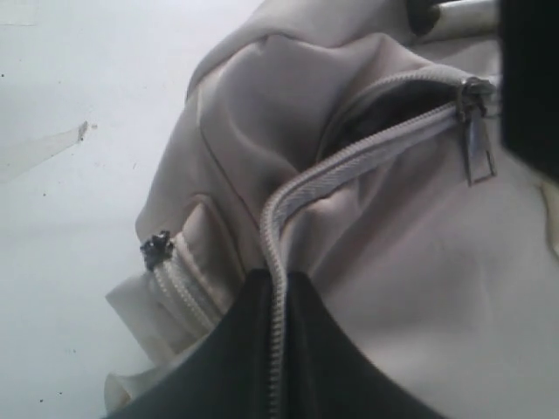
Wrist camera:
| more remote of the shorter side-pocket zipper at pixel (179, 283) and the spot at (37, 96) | The spot at (37, 96). |
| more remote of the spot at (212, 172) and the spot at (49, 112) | The spot at (49, 112). |
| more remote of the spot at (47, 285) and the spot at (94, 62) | The spot at (94, 62). |
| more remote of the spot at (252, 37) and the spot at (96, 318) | The spot at (96, 318). |
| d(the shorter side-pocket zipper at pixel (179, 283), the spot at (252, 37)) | 8.0 cm. |
